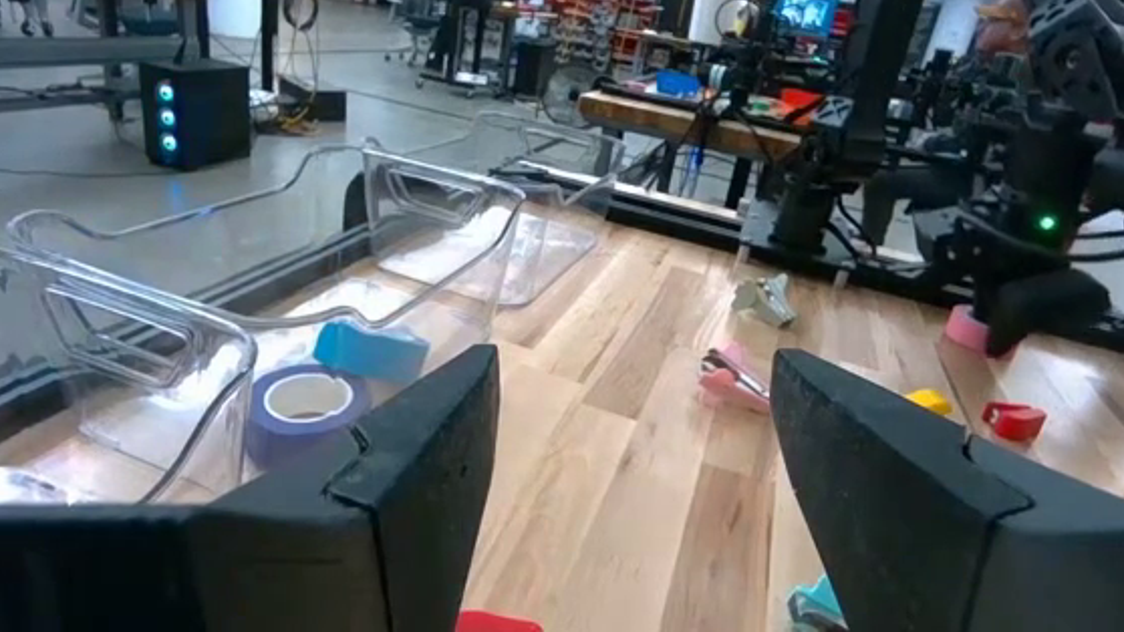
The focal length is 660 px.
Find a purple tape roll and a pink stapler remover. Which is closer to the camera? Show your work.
Purple tape roll: at (309, 401), depth ~ 33.5 cm
Pink stapler remover: at (730, 383), depth ~ 45.9 cm
Depths: 33.5 < 45.9
Closer: purple tape roll
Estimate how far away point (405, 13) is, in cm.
504.0
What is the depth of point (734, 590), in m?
0.30
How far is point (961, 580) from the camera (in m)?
0.06
